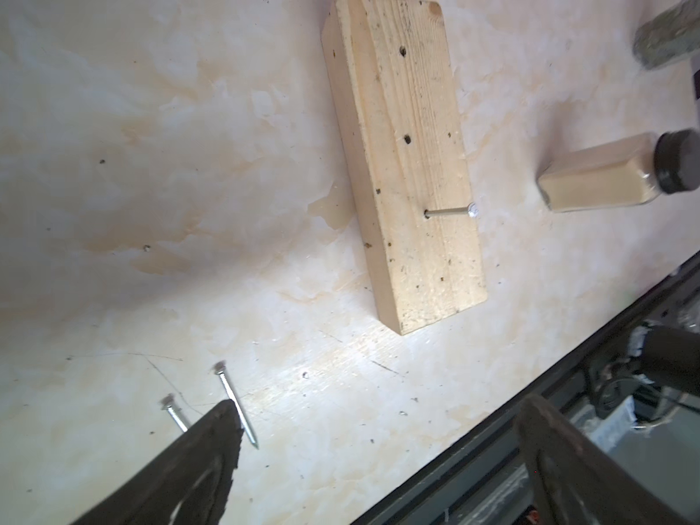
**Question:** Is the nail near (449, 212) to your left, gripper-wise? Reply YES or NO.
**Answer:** NO

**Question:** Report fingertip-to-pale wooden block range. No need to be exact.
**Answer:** 8 inches

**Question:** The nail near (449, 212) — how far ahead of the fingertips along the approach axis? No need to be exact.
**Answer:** 4 inches

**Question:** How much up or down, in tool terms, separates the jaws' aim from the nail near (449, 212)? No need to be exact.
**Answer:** up 1 inch

